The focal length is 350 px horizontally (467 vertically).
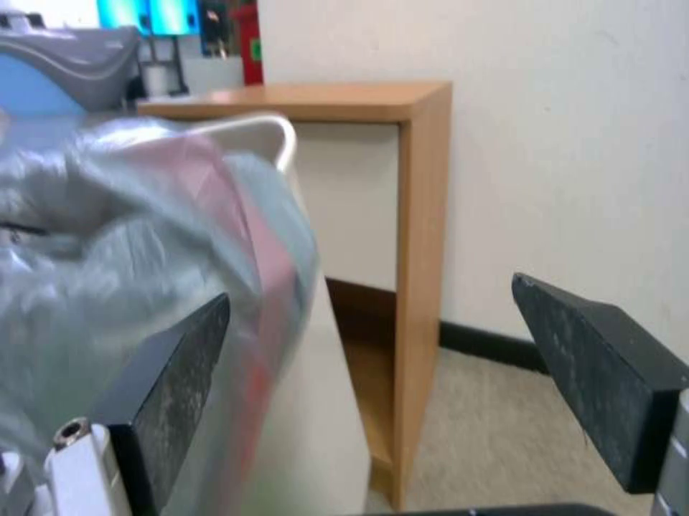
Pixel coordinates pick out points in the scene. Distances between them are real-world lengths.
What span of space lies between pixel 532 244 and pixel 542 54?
27.7cm

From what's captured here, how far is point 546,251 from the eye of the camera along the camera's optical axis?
2.357ft

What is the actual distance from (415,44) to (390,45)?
5.2cm

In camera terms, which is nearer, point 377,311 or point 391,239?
point 391,239

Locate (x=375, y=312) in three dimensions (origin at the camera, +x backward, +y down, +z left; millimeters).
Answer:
(-820, 93, -72)

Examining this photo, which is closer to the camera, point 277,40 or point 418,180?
point 418,180

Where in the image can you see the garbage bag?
(144, 287)

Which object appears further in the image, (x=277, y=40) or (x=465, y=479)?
(x=277, y=40)

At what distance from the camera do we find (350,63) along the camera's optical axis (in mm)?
736

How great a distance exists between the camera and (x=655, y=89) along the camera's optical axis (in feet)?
1.884

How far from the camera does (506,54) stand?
2.075 feet

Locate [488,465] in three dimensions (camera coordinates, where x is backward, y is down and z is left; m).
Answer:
(-0.609, 0.272, -0.252)

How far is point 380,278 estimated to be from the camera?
460 millimetres

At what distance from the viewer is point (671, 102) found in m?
0.572

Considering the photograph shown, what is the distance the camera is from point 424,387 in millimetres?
658

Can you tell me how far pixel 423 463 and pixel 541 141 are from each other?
49.8cm

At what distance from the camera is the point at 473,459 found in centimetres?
61.9

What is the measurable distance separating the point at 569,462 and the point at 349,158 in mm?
564
